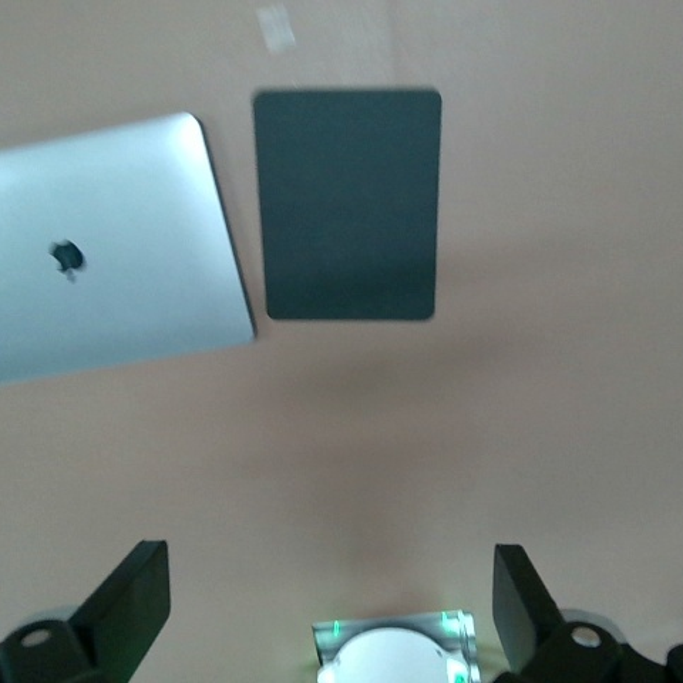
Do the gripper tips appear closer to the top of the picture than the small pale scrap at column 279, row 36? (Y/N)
N
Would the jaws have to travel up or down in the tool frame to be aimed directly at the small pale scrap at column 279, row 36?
up
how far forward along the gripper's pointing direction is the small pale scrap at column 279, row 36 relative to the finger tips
32 cm
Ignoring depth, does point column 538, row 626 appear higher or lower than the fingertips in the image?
lower
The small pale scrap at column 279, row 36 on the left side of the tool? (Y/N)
Y
